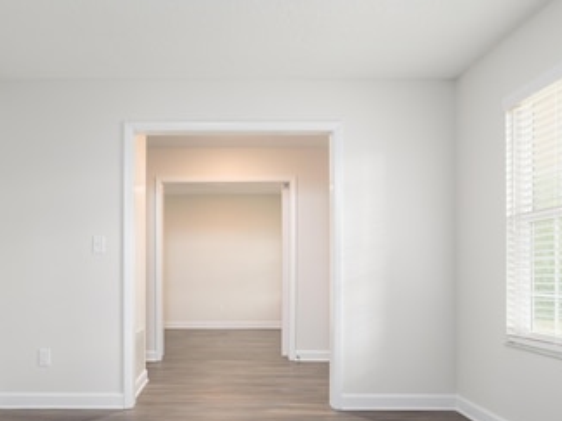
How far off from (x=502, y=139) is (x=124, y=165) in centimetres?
259

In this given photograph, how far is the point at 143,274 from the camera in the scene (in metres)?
5.02

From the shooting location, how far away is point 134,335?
4.21 meters

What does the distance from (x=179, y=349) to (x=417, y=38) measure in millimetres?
5256

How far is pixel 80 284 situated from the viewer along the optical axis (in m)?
4.11

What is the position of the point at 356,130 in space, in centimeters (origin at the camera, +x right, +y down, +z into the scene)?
(54, -58, 441)

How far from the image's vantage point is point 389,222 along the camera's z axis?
4.37 metres

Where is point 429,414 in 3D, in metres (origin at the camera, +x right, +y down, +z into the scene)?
(1.07, 1.49, 4.11)

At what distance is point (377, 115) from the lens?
444cm

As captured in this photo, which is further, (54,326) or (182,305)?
(182,305)

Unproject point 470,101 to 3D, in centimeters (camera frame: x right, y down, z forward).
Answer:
(131, -74, 427)

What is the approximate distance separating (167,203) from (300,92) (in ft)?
22.2

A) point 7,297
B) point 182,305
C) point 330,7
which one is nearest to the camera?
point 330,7

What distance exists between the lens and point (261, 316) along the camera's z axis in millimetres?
10466

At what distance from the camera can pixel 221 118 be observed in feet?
14.0

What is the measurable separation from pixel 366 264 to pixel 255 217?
6556 millimetres

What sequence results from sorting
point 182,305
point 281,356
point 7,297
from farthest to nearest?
point 182,305 > point 281,356 > point 7,297

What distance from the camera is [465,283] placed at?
422cm

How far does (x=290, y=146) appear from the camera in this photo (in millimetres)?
6701

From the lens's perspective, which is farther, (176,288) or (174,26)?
(176,288)

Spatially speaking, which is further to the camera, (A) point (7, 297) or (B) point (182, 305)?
(B) point (182, 305)

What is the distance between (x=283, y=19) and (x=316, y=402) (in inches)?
111

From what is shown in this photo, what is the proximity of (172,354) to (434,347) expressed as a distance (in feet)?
12.4
